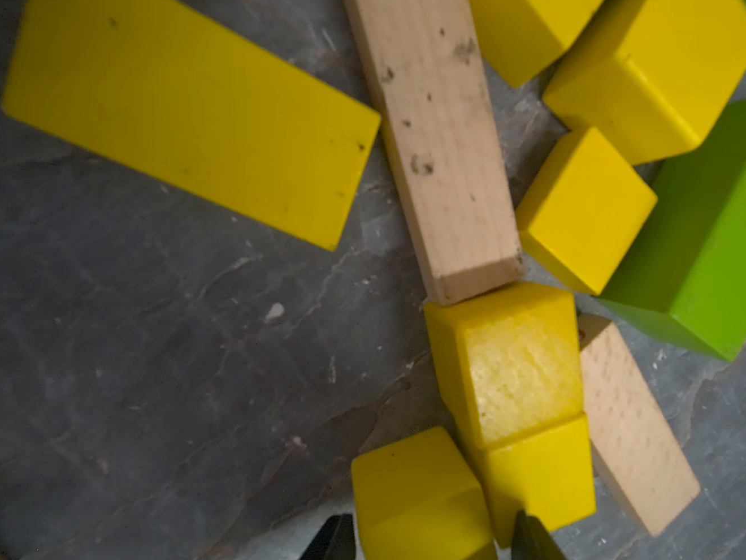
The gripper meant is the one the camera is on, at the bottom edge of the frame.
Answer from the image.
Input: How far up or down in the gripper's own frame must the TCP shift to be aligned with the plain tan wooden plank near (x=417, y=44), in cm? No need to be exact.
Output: Up 10 centimetres
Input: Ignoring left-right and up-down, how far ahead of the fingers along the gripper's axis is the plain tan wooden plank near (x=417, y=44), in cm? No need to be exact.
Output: 4 centimetres
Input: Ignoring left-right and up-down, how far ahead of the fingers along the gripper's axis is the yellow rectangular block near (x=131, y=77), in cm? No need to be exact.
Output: 2 centimetres
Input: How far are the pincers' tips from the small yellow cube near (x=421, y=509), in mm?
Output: 14 millimetres
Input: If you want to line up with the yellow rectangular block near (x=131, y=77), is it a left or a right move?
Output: Left
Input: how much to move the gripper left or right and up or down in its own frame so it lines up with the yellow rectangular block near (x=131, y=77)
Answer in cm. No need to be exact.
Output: Left 6 centimetres; up 9 centimetres
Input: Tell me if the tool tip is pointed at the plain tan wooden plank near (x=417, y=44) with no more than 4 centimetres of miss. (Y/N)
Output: N
